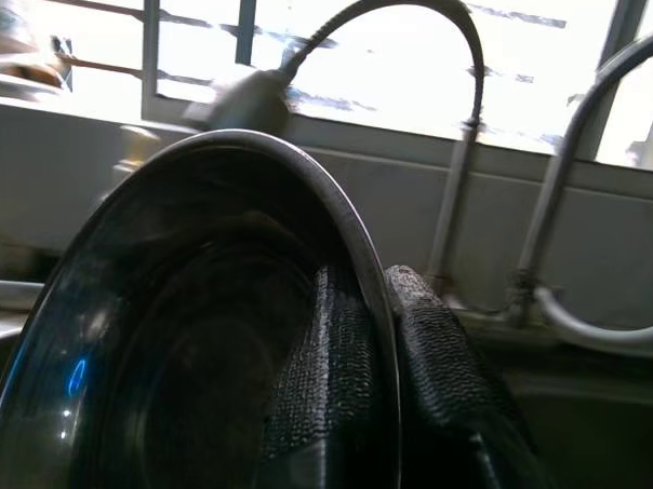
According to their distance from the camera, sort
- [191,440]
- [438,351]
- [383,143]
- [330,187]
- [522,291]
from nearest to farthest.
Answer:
1. [438,351]
2. [330,187]
3. [191,440]
4. [522,291]
5. [383,143]

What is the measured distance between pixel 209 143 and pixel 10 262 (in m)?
0.442

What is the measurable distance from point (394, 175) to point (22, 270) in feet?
1.307

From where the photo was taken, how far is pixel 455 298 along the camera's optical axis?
39.9 cm

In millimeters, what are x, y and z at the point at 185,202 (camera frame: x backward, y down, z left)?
(-153, -15, 49)

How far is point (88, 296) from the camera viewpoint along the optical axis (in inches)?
6.76

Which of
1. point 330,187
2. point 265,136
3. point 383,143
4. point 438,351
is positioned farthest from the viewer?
point 383,143

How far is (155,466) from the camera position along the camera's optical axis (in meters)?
0.156

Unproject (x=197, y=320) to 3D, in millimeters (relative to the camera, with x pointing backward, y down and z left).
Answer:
(-163, 28, 48)

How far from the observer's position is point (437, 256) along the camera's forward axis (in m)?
0.446

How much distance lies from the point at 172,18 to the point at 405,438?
59.6 cm

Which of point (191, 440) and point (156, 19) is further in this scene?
point (156, 19)

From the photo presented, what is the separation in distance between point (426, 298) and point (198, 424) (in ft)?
0.355

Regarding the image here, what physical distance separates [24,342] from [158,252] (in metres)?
0.060

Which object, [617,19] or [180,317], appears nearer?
[180,317]

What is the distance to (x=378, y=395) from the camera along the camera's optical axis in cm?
6.3

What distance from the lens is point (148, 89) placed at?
1.774 feet

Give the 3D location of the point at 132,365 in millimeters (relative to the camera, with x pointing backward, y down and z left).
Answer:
(-172, 48, 76)

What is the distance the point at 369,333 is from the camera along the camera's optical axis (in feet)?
0.233

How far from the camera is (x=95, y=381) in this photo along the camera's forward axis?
0.171 meters

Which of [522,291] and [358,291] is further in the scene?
[522,291]

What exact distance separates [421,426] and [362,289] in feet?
0.084

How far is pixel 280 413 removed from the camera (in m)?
0.062
